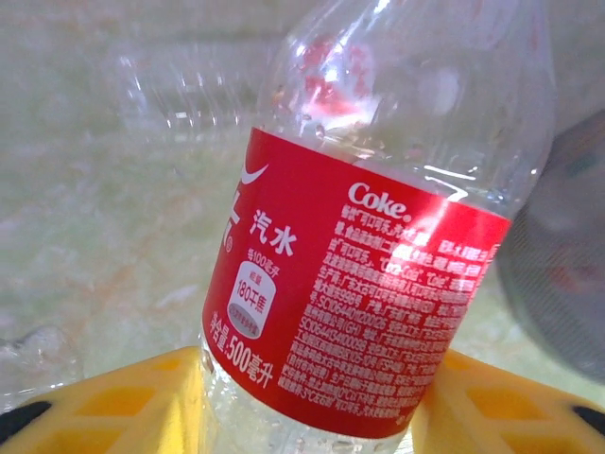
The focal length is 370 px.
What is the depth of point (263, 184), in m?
0.07
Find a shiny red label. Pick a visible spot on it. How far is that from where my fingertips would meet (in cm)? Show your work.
Where the fingertips would meet: pixel (306, 342), depth ≈ 9.5 cm
Shiny red label: pixel (350, 270), depth ≈ 6.1 cm
Forward = object depth - fingertip depth = 6.1 - 9.5 = -3.4 cm
Right of the fingertips ≈ 0.7 cm
Down from the fingertips ≈ -2.3 cm
Distance = sqrt(forward^2 + right^2 + down^2) = sqrt((-3.4)^2 + 0.7^2 + (-2.3)^2) = 4.2 cm
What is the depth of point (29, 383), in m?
0.23
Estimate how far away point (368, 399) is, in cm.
6.6
